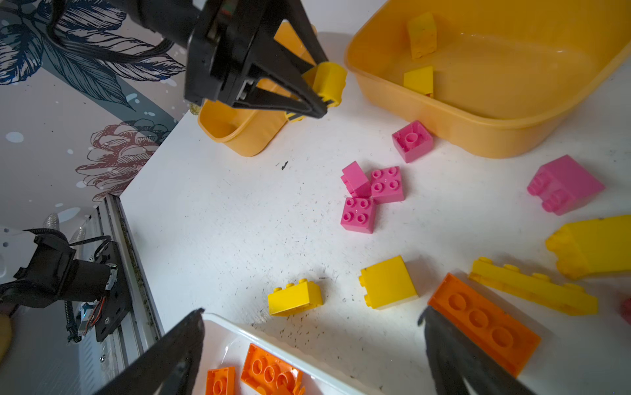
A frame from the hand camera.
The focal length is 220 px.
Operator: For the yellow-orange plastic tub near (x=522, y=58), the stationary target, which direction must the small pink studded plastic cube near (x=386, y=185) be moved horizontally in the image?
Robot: right
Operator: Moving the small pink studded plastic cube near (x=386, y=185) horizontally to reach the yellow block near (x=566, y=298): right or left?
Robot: right
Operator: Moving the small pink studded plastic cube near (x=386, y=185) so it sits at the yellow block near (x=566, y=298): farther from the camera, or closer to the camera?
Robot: closer
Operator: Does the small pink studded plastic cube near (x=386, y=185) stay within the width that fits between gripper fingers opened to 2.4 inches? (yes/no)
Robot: yes
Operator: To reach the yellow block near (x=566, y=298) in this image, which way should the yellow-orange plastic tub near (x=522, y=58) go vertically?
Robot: down
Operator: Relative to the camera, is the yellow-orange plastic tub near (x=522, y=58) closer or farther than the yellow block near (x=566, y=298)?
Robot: farther
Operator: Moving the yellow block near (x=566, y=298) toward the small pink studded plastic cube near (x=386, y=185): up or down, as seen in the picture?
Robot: up
